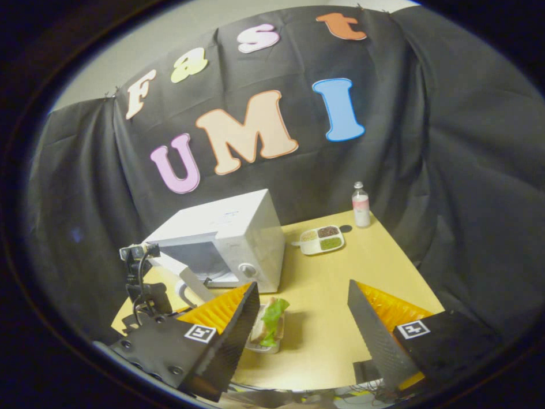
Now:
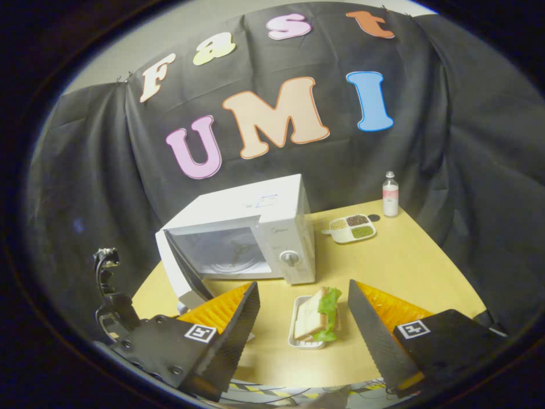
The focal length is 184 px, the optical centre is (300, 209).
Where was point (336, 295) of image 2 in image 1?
[283, 305]
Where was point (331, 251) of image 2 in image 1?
[298, 262]
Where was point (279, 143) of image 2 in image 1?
[250, 158]
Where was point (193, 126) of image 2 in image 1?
[173, 143]
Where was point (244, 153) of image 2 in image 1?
[218, 170]
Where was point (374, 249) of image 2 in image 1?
[341, 260]
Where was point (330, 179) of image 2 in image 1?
[301, 191]
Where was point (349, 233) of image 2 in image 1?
[317, 244]
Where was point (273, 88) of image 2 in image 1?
[241, 104]
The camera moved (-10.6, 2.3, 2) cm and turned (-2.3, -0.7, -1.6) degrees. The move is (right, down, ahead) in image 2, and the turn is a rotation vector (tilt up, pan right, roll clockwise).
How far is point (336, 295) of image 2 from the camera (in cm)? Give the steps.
Same point in image 1: (283, 305)
Lens distortion: too large to triangulate
Depth by eye ≈ 30.8 cm
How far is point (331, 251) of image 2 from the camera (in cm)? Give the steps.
Same point in image 1: (298, 262)
Lens distortion: too large to triangulate
Depth by eye ≈ 58.4 cm
